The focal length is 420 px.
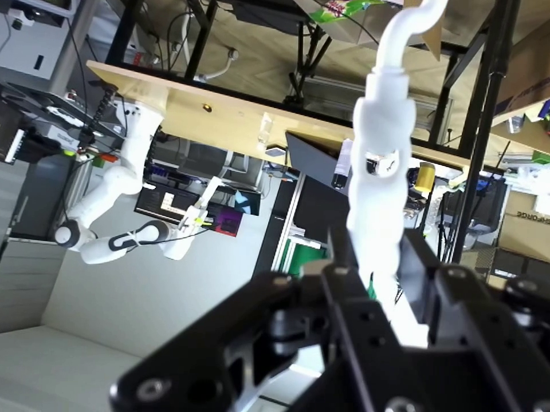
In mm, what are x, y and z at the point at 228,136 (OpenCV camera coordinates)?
(-209, -319, 1944)

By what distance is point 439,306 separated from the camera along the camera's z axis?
122 mm

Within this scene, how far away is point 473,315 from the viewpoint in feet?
0.315

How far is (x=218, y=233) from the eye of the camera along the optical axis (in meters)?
4.230

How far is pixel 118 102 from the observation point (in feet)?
6.204

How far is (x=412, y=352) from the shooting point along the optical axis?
3.69 inches

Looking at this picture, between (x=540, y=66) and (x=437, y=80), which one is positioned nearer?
(x=540, y=66)

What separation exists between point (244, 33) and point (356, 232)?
8.602 feet

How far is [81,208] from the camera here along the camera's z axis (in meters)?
1.856

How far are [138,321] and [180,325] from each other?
0.420 m

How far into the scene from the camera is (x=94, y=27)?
282.7 cm

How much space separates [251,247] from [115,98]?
2.528 metres

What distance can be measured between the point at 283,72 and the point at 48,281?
3.105 metres

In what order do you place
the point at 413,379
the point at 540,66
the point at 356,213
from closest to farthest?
1. the point at 413,379
2. the point at 356,213
3. the point at 540,66

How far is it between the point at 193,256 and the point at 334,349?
421.7cm

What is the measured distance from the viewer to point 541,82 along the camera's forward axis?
5.288 feet

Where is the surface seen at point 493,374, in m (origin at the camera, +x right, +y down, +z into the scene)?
(0.043, 0.033, 0.079)

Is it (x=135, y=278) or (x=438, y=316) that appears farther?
(x=135, y=278)

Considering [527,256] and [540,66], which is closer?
[540,66]

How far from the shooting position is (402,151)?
158mm

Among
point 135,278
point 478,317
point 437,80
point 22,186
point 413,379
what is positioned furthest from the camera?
point 135,278

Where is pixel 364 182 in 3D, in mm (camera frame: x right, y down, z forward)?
(34, -9, 160)

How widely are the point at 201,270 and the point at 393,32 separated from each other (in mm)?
4162
